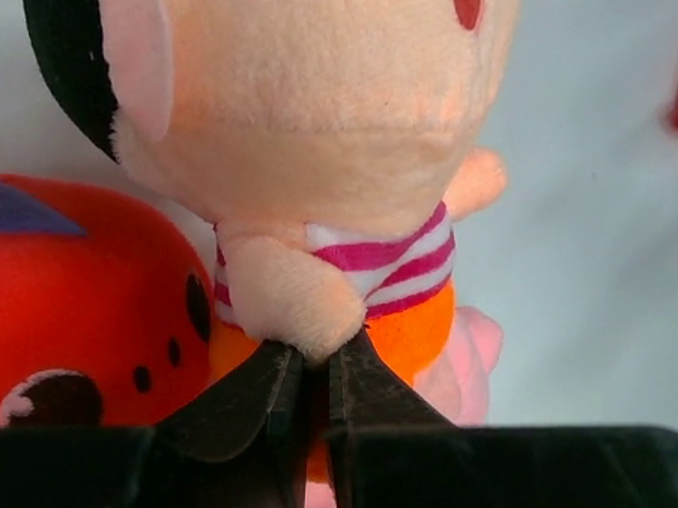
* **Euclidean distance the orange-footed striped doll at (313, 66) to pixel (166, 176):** 4 centimeters
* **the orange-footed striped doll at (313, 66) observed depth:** 9 centimeters
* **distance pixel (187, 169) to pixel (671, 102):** 46 centimeters
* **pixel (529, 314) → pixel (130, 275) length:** 27 centimeters
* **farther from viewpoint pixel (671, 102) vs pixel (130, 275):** pixel (671, 102)
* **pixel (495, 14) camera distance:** 11 centimeters
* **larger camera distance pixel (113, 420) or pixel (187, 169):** pixel (113, 420)
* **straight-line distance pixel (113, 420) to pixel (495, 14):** 13 centimeters
